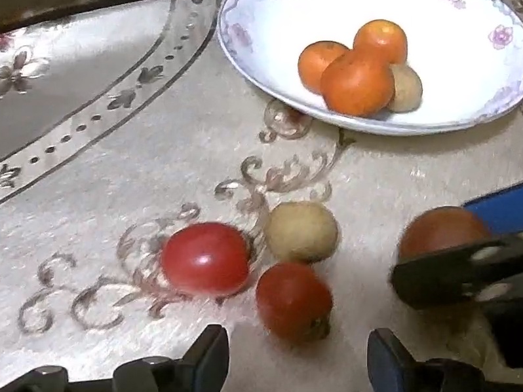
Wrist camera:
How wide is the bright red tomato located at (204, 259), for grasping purposes (millimetres)?
Answer:
33 mm or so.
In terms of distance to the camera, which is greater: the white floral bowl or the patterned beige cloth?
Answer:
It's the white floral bowl.
Give the depth of the bright red tomato located at (204, 259) relative to the camera. Measure in millimetres.
Answer:
It's about 176 mm away.
